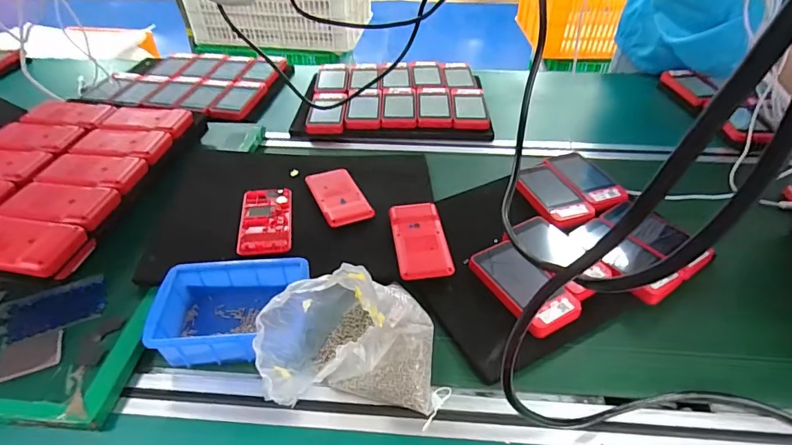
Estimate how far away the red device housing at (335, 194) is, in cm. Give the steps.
Edges: (325, 171), (353, 223)
Real size ≈ 8.0 cm
Apparent size = √((353 − 325)² + (223 − 171)²) = 59 px
Focal length ≈ 430 px
Distance = focal length × real size / apparent size = 430 × 8.0 / 59 = 58.3 cm
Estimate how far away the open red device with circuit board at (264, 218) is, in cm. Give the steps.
Edges: (264, 189), (264, 255)
Real size ≈ 8.4 cm
Apparent size = 255 − 189 = 66 px
Distance = focal length × real size / apparent size = 430 × 8.4 / 66 = 54.7 cm
